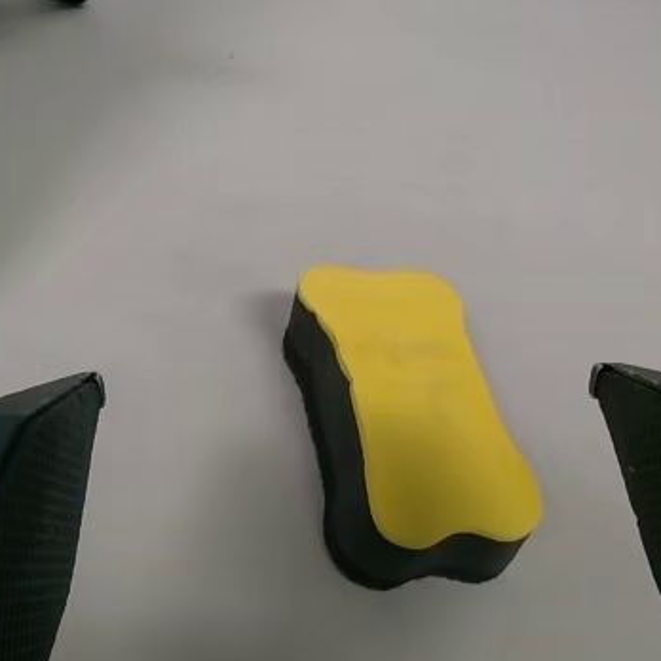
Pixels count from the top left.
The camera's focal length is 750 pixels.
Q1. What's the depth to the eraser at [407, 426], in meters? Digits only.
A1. 0.137

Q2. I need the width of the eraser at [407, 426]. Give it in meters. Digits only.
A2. 0.036

